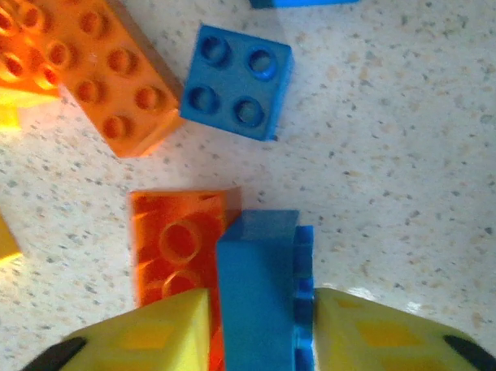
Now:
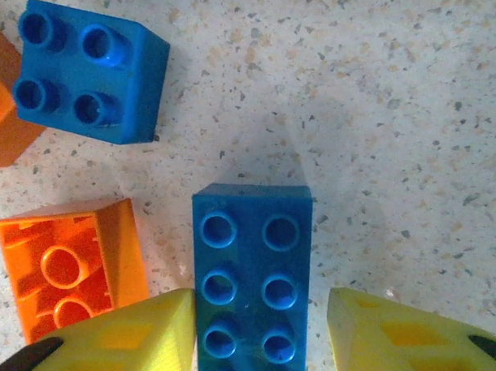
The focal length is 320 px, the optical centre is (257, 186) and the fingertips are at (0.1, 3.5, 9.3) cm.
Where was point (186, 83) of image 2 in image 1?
[306, 94]
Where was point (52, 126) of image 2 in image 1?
[207, 123]
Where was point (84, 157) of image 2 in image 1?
[211, 152]
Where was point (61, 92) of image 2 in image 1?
[222, 98]
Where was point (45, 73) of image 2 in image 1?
[210, 82]
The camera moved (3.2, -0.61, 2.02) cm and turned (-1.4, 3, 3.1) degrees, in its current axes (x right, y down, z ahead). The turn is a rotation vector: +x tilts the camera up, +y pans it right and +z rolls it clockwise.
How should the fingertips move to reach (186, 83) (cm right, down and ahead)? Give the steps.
In image 1: (306, 94)
Lens distortion: small
Without the rotation = (306, 94) rotated by (1.4, -3, -3.1) degrees = (284, 84)
Shift in x = 284 - 186 = 98 px
Pixels from centre = 284 - 257 = 27 px
Depth = (focal length × move right - pixels from centre × move ahead) / shift = (320 × 3.2 - 27 × 2.02) / 98 = (1024 - 54.54) / 98 = 969.46 / 98 = 9.9 cm
Right of the camera = (x - centre x) × depth / focal length = (186 - 257) × 9.9 / 320 = -2.2 cm
Down from the camera = (y - centre y) × depth / focal length = (83 - 186) × 9.9 / 320 = -3.2 cm
From the fingertips = (right, down, depth) - fingertips = (-2.2, -3.2, 9.9) - (0.1, 3.5, 9.3) = (-2.3, -6.7, 0.6) cm
If I closed now, would that point be between the fingertips? no
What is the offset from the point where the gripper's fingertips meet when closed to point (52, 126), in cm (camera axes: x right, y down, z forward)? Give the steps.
In image 1: (207, 123)
Lens distortion: small
Without the rotation = (207, 123) rotated by (1.4, -3, -3.1) degrees = (186, 117)
Shift in x = 186 - 52 = 134 px
Pixels from centre = 186 - 257 = -71 px
Depth = (focal length × move right - pixels from centre × move ahead) / shift = (320 × 3.2 - (-71) × 2.02) / 134 = (1024 - (-143.42)) / 134 = 1167.42 / 134 = 8.7 cm
Right of the camera = (x - centre x) × depth / focal length = (52 - 257) × 8.7 / 320 = -5.6 cm
Down from the camera = (y - centre y) × depth / focal length = (126 - 186) × 8.7 / 320 = -1.6 cm
From the fingertips = (right, down, depth) - fingertips = (-5.6, -1.6, 8.7) - (0.1, 3.5, 9.3) = (-5.7, -5.1, -0.6) cm
If I closed now, would that point be between the fingertips? no
